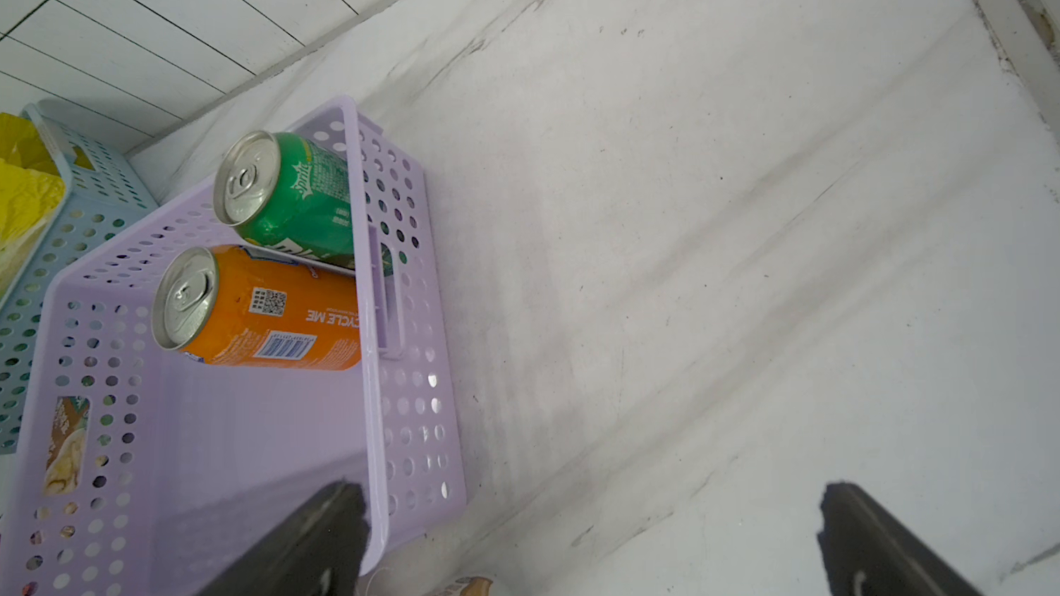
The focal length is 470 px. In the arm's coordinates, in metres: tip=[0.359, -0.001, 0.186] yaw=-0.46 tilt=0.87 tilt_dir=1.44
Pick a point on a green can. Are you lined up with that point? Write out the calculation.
Green can: pixel (293, 200)
Where the gripper would land if it went straight down: (716, 456)
Error right in the picture ≈ -0.210 m
Error up in the picture ≈ 0.125 m
Picture right, in the arm's axes = (cos(yaw), sin(yaw)) = (cos(-0.46), sin(-0.46)) = (0.896, -0.444)
Picture up, in the arm's axes = (-sin(yaw), cos(yaw)) = (0.444, 0.896)
Move = error right × picture right + error up × picture up = -0.210 × (0.896, -0.444) + 0.125 × (0.444, 0.896) = (-0.133, 0.205) m
Goal = tip + move = (0.359, -0.001) + (-0.133, 0.205) = (0.226, 0.204) m
Distance to move = √((-0.133)² + 0.205²) = 0.244 m
Lined up (within 0.02 m)? 0.244 ≥ 0.02, so no
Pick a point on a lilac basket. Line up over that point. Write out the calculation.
Lilac basket: pixel (374, 329)
Where the gripper would land if it went straight down: (716, 456)
Error right in the picture ≈ -0.160 m
Error up in the picture ≈ 0.058 m
Picture right, in the arm's axes = (cos(yaw), sin(yaw)) = (cos(-0.46), sin(-0.46)) = (0.896, -0.444)
Picture up, in the arm's axes = (-sin(yaw), cos(yaw)) = (0.444, 0.896)
Move = error right × picture right + error up × picture up = -0.160 × (0.896, -0.444) + 0.058 × (0.444, 0.896) = (-0.118, 0.123) m
Goal = tip + move = (0.359, -0.001) + (-0.118, 0.123) = (0.241, 0.122) m
Distance to move = √((-0.118)² + 0.123²) = 0.170 m
Lined up already (within 0.02 m)? 0.170 ≥ 0.02, so no
